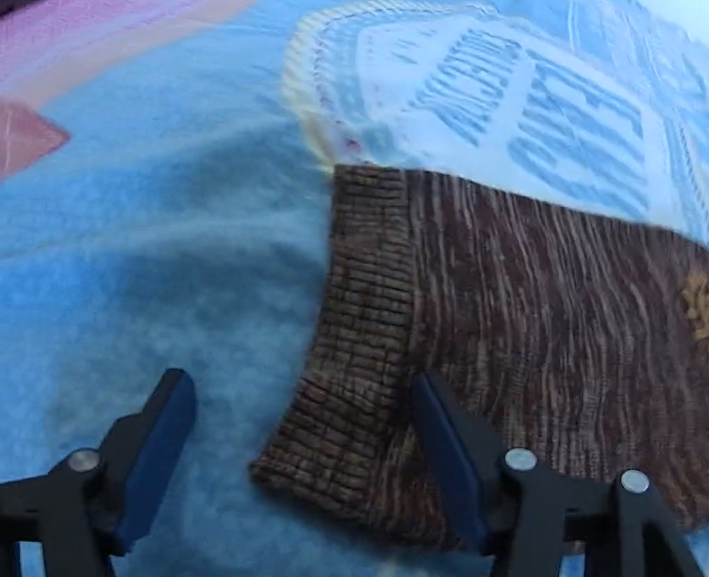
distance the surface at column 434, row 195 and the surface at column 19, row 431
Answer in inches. I'd say 6.7 in.
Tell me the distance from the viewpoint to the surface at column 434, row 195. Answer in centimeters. I'd say 16.5 cm.
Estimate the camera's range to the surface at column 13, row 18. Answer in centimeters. Depth: 23.4 cm.
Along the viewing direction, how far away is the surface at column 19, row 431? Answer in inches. That's 3.5 in.
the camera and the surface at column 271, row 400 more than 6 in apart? nope
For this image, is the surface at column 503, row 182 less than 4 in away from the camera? nope
